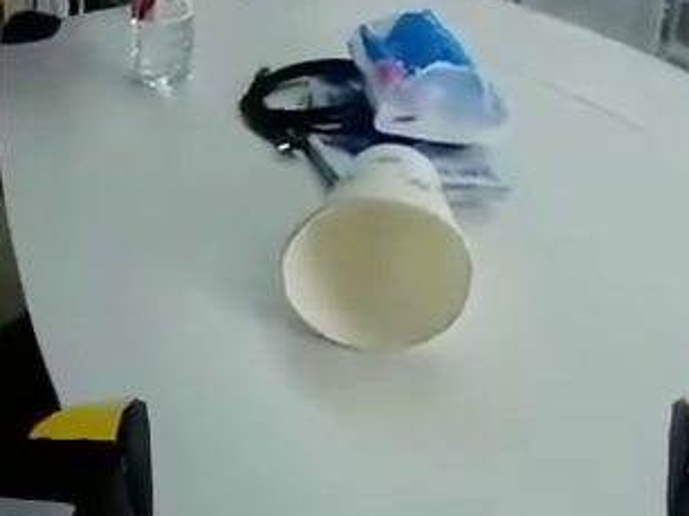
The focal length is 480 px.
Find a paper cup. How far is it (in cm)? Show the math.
Position in the image: (380, 265)
Edge pixels: (324, 207), (459, 316)
Size in the image = √((459 − 324)² + (316 − 207)²) = 174 px
Actual size ≈ 6.8 cm
Depth = focal length × actual size / size in the image = 480 × 6.8 / 174 = 18.8 cm
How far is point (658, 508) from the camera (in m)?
0.144
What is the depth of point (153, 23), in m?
0.362
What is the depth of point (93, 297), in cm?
19.3
